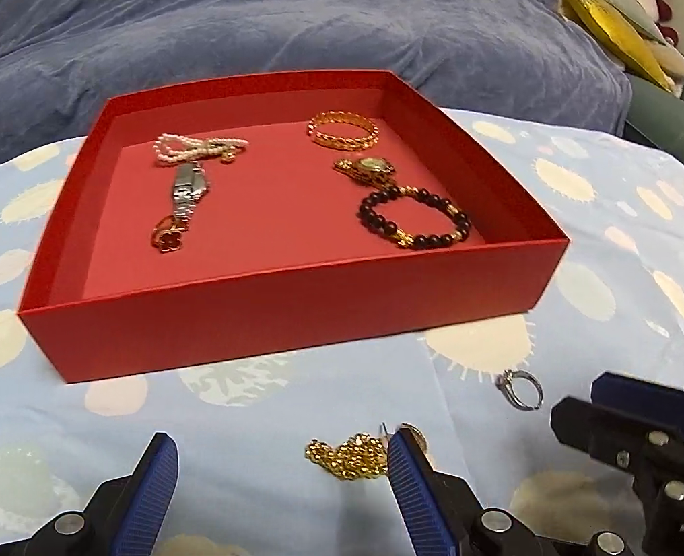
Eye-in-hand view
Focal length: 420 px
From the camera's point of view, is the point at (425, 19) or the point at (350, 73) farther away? The point at (425, 19)
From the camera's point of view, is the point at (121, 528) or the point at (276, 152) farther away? The point at (276, 152)
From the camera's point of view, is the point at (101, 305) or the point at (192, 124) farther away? The point at (192, 124)
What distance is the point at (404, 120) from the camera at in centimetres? Approx. 32.7 cm
